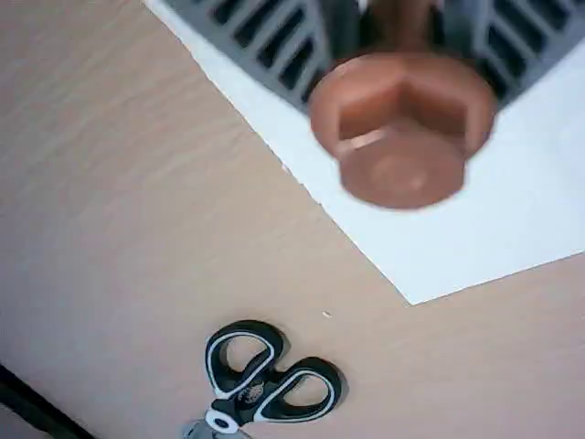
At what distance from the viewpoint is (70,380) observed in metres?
0.25

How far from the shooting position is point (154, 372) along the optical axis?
24.7cm

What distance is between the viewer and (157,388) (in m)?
0.25

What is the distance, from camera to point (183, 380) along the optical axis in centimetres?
24.5

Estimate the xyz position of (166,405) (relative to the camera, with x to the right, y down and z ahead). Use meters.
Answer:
(-0.069, 0.113, 0.248)

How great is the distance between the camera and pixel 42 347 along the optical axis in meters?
0.24

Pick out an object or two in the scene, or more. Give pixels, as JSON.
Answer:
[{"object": "bolt", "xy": [402, 127]}]

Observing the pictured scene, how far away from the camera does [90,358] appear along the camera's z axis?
0.809ft

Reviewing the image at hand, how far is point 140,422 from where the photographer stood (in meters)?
0.25

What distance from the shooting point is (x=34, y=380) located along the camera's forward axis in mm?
246
